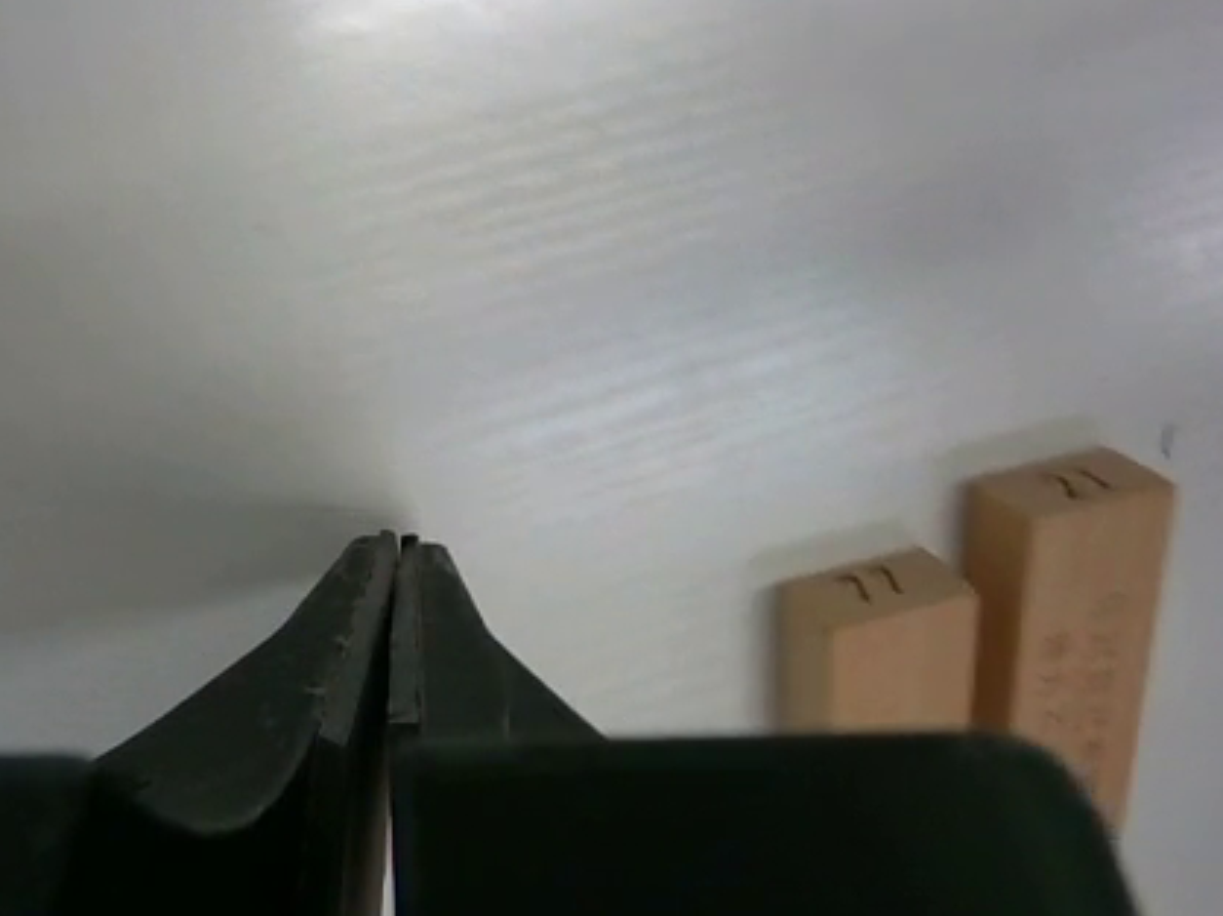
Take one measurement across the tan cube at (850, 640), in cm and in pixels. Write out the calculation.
Actual span ~ 2.8 cm
Opposite edges: (779, 640), (975, 640)
Apparent span = 975 - 779 = 196 px
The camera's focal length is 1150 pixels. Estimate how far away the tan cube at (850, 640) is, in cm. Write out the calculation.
Distance = focal length * actual span / apparent span = 1150 * 2.8 / 196 = 16.4 cm
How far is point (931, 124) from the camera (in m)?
0.150
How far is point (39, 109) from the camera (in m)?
0.126
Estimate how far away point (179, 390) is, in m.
0.142
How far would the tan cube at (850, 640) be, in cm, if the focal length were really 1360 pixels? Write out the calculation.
Distance = focal length * actual span / apparent span = 1360 * 2.8 / 196 = 19.4 cm
